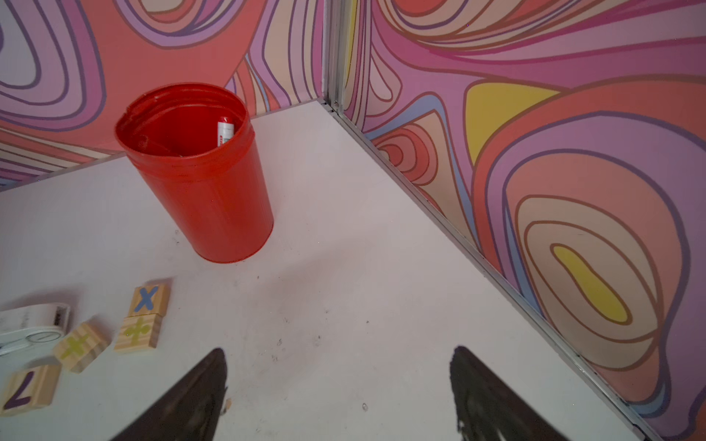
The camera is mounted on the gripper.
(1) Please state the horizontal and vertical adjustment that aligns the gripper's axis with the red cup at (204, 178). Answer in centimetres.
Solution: Left by 11.1 centimetres, up by 2.7 centimetres
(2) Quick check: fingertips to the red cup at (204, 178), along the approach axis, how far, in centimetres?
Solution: 12.8 centimetres
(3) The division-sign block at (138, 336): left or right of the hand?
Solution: Left
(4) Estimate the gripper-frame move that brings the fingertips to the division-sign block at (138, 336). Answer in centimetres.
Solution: Left by 20.1 centimetres, down by 11.6 centimetres, forward by 10.5 centimetres
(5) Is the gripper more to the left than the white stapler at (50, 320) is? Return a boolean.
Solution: False
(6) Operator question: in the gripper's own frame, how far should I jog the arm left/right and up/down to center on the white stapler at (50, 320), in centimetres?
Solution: Left by 27.8 centimetres, down by 9.6 centimetres
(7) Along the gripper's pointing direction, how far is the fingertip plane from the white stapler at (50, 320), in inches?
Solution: 4.1 inches
